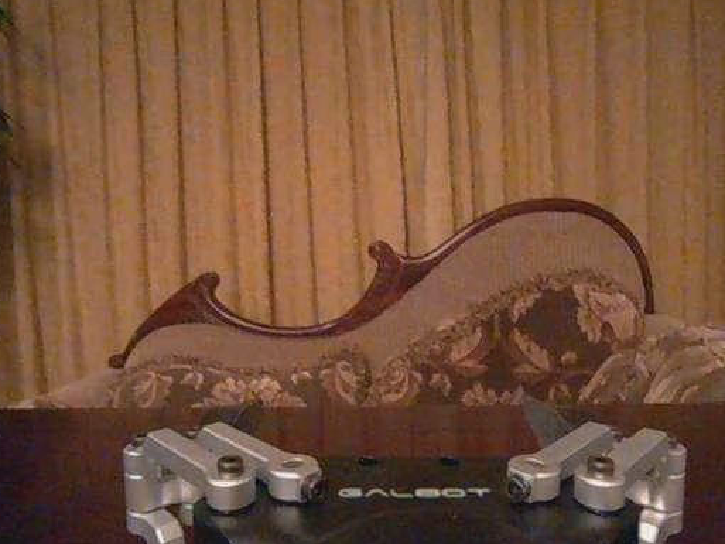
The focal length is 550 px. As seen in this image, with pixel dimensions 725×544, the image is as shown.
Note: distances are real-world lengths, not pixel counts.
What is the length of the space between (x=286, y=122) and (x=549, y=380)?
147.5 cm

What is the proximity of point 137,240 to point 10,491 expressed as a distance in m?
2.116

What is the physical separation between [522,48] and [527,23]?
10.0 centimetres

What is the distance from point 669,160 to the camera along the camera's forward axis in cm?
212.6

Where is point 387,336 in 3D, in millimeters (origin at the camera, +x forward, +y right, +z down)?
(1665, 77, 196)

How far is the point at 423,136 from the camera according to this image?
219.9 cm

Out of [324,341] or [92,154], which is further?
[92,154]

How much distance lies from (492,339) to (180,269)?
1.459 meters

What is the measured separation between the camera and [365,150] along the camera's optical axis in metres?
2.227

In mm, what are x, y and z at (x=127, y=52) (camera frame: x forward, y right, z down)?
(2308, -975, -911)

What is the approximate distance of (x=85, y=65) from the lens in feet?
7.649

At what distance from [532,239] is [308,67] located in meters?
1.189

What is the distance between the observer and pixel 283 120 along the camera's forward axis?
2.259 metres

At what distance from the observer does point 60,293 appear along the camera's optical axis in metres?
2.386

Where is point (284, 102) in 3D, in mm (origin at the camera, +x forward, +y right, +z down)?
(2254, -315, -688)

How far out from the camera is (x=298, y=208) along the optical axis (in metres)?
2.278

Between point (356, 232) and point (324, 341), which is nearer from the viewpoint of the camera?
point (324, 341)

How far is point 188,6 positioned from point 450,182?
4.235ft

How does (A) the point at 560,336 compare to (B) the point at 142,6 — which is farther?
(B) the point at 142,6

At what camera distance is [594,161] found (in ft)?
7.093

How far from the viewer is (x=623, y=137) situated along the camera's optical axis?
214.3 centimetres
